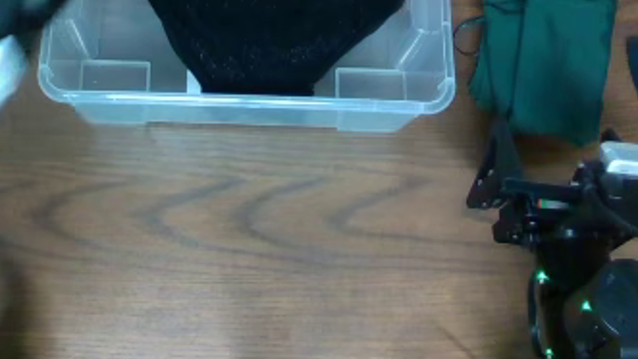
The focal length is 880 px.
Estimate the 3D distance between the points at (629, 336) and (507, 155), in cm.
17.9
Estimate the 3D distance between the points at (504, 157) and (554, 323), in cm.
13.2
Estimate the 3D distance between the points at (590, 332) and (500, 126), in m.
0.196
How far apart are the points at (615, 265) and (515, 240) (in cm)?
13.5
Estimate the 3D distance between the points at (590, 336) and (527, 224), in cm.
11.3
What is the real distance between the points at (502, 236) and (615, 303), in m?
0.146
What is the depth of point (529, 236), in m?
0.723
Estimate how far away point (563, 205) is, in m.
0.688
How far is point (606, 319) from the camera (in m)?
0.580
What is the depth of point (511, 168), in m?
0.701
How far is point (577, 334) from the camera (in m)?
0.623
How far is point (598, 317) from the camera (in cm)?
58.7
